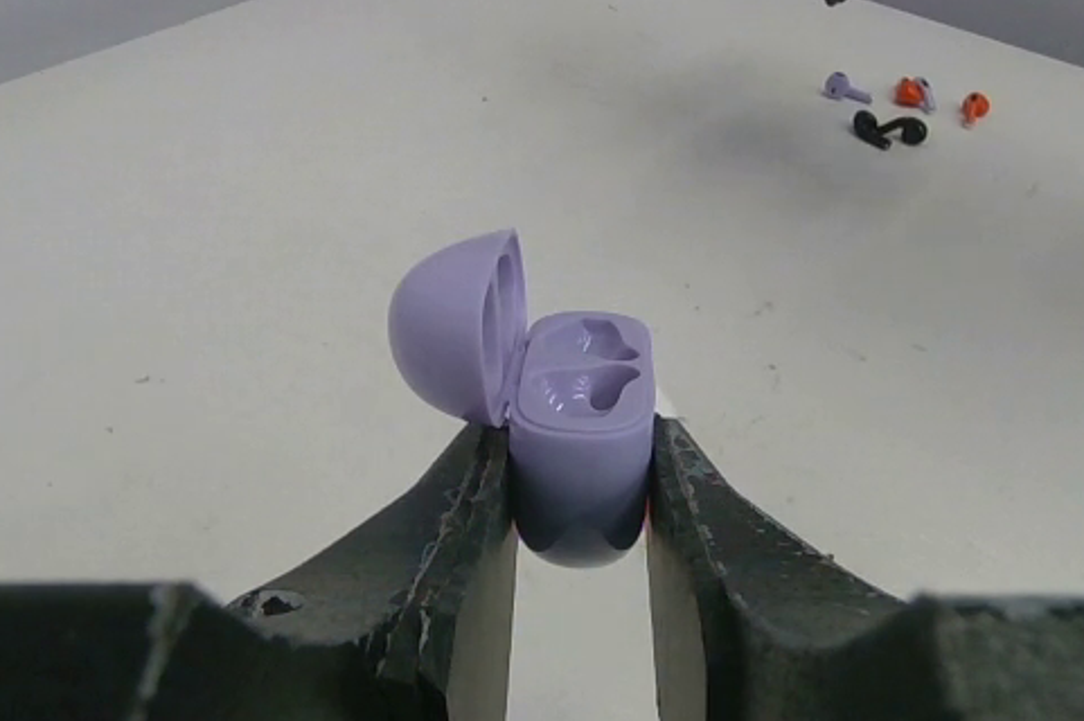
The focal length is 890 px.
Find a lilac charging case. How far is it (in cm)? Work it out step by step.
Pixel: (569, 381)
Opposite edges: (448, 248), (643, 512)
Apparent size = √((643 − 448)² + (512 − 248)²) = 328 px
Real size ≈ 4.7 cm
Depth = focal length × real size ÷ apparent size = 890 × 4.7 ÷ 328 = 12.8 cm
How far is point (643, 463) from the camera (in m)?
0.123
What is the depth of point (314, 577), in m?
0.081
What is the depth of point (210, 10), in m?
0.659
